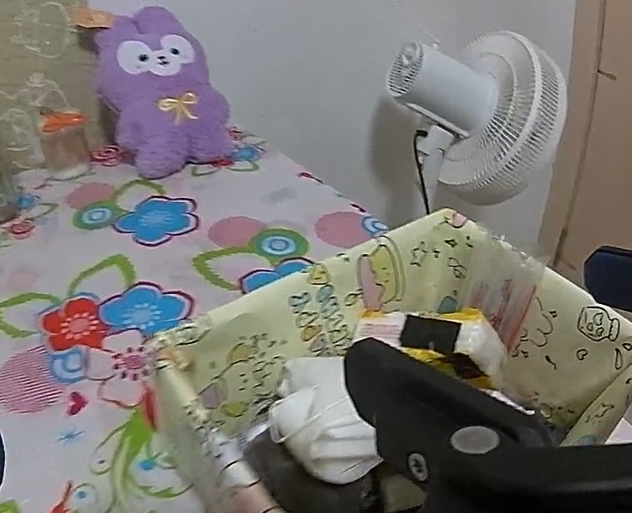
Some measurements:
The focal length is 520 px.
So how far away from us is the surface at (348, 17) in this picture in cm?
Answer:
77.2 centimeters
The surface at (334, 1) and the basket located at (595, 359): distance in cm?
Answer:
68.0 centimeters
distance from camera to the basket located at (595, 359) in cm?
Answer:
24.2 centimeters
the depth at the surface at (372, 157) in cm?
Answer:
94.1 centimeters
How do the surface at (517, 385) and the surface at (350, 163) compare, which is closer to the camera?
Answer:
the surface at (517, 385)
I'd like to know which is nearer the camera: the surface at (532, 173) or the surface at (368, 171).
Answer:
the surface at (532, 173)
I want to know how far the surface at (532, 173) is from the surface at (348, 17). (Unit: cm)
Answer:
36.8 centimeters
